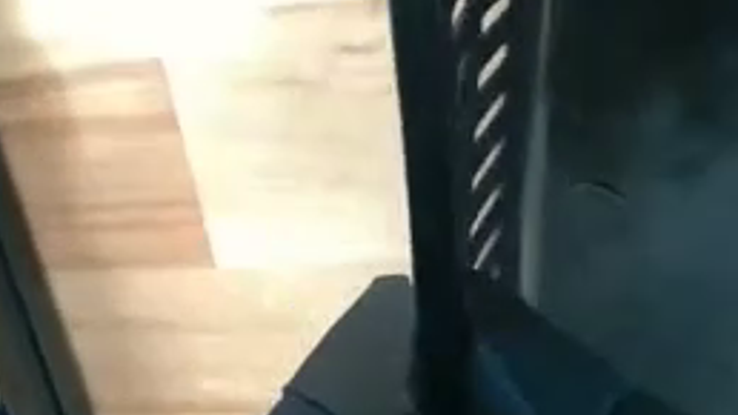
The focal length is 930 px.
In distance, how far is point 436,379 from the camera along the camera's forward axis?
0.09 metres

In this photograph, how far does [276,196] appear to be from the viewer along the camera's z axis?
14.3 cm

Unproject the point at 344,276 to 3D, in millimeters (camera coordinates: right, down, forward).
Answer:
(-4, 11, 147)

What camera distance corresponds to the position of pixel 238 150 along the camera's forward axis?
14.0cm

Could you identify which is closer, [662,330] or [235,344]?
[662,330]

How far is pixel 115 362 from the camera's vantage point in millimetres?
166

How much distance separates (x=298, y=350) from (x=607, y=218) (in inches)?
2.23

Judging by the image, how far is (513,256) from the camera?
13.1cm

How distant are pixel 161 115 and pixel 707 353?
8.8 cm

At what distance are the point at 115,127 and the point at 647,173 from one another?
0.259ft

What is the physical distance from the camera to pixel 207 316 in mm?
157

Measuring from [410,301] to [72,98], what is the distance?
0.07m

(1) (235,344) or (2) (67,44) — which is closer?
(2) (67,44)

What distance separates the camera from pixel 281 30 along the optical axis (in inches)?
5.08

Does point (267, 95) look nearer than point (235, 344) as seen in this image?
Yes

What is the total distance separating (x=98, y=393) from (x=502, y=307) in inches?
3.97

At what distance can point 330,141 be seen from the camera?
0.447 ft

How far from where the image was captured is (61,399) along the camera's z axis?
6.47 inches

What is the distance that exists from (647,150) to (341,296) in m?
0.05

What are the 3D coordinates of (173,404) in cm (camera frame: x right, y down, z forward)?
(-3.5, 3.5, 16.9)

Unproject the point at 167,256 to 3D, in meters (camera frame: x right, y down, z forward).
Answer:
(-0.033, 0.008, 0.152)
